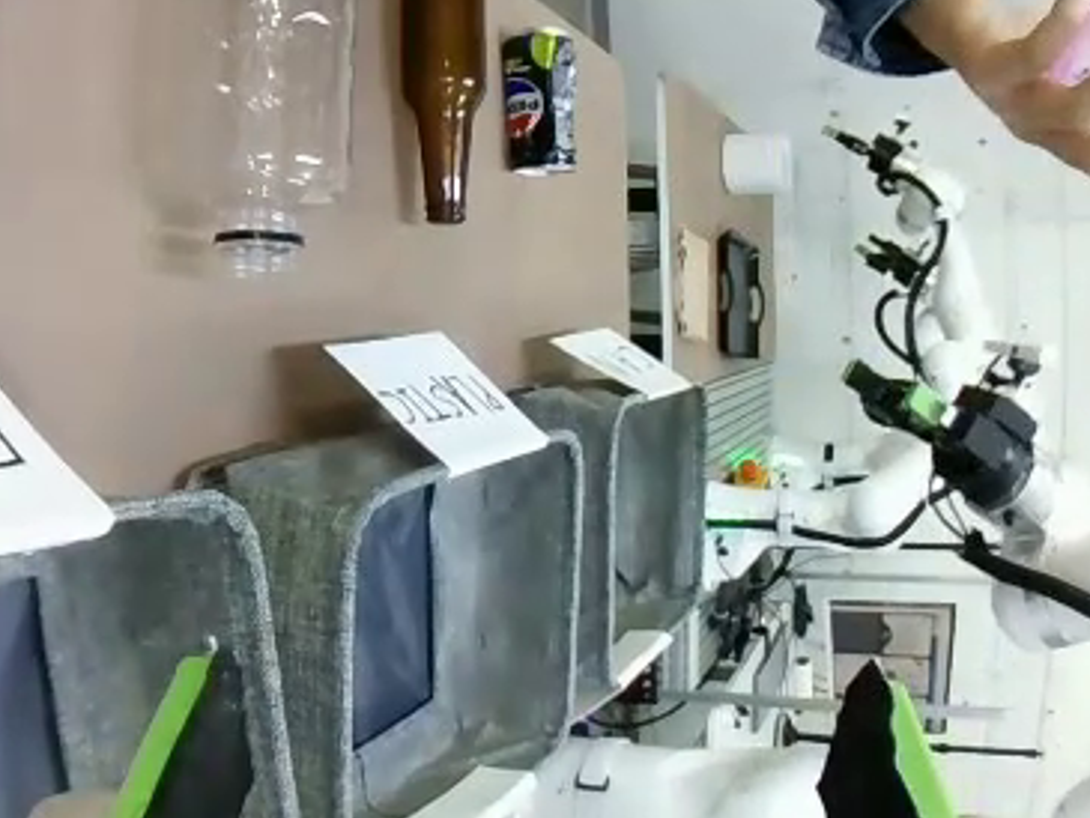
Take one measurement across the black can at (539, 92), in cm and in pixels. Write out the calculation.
Actual size: about 11.4 cm
Opposite edges: (539, 31), (539, 174)
Size in the image = 174 - 31 = 143 px
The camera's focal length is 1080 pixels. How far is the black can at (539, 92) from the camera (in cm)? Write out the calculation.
Depth = focal length * actual size / size in the image = 1080 * 11.4 / 143 = 86.1 cm
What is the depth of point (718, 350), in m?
2.313
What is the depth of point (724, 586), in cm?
232.8
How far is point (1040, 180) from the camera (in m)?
3.261
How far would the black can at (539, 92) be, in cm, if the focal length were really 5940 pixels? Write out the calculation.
Depth = focal length * actual size / size in the image = 5940 * 11.4 / 143 = 473.5 cm
